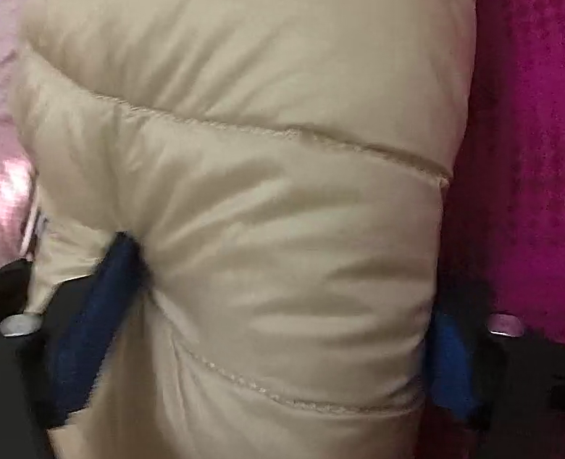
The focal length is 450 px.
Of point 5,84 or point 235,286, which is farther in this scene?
point 5,84

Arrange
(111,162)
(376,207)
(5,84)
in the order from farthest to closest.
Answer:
(5,84) → (111,162) → (376,207)

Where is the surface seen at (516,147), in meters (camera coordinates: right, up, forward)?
(0.065, 0.019, 0.108)

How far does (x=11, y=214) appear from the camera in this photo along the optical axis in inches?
28.27

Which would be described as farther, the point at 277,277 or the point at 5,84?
the point at 5,84

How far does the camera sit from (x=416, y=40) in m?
0.08

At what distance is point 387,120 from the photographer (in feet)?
0.25

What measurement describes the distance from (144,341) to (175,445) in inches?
1.12

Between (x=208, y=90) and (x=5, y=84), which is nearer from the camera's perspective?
(x=208, y=90)

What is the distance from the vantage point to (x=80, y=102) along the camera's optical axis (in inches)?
4.02

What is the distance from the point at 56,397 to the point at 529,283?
0.359 ft

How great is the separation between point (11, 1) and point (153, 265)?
35.74 inches

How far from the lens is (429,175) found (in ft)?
0.26

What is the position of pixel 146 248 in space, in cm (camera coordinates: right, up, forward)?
(-3.2, -0.5, 10.2)

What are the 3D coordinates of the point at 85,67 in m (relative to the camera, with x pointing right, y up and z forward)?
(-0.051, 0.040, 0.100)

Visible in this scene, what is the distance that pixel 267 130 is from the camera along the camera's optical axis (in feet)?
0.26

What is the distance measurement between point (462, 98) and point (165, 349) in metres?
0.09

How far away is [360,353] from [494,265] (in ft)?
0.18

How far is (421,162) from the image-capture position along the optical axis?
0.08 metres

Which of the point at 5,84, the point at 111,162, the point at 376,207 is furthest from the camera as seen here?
the point at 5,84

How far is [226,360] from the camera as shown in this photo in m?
0.09

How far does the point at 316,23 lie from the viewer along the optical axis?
2.97 inches
